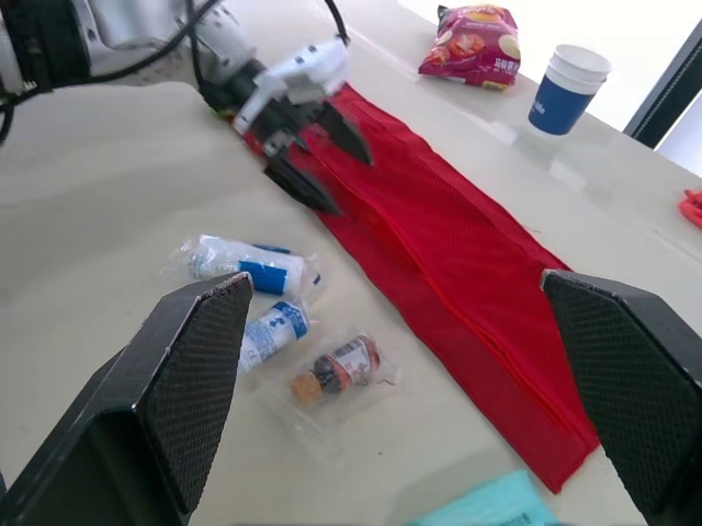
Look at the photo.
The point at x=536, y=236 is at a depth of 450 mm.
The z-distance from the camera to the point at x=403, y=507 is 256 mm.
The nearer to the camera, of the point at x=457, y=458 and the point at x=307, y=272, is the point at x=457, y=458.
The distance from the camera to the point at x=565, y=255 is 437 mm.
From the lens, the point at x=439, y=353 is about 330 mm away.
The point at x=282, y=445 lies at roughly 268 mm from the camera.
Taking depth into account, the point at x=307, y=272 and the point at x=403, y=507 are 179 mm apart.
